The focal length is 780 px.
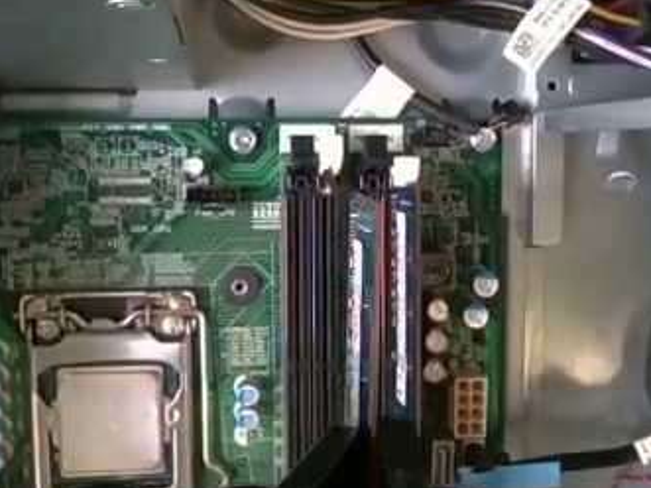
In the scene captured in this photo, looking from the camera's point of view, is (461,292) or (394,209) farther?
(461,292)

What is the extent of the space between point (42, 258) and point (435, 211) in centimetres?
11.8

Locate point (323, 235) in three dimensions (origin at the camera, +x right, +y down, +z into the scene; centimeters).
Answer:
(-0.1, -0.3, 22.7)

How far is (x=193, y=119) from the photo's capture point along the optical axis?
0.739 feet

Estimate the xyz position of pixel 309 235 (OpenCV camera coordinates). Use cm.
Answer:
(-0.5, -0.3, 22.7)

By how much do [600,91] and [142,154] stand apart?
0.143 meters

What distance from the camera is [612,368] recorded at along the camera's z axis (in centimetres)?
27.1

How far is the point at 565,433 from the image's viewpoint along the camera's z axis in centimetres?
27.1

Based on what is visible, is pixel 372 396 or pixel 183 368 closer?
pixel 372 396

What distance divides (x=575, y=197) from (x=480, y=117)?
0.045m

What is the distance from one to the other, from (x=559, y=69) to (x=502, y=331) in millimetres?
85

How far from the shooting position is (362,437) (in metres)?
0.153

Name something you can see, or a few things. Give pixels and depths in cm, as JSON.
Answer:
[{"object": "silver processor", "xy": [111, 422], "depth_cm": 22.7}, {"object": "green motherboard", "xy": [120, 201], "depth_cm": 22.4}]

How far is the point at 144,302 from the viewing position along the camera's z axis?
0.226 meters

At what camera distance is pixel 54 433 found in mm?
225

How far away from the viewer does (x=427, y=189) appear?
23.8 cm

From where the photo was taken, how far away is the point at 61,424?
0.225m
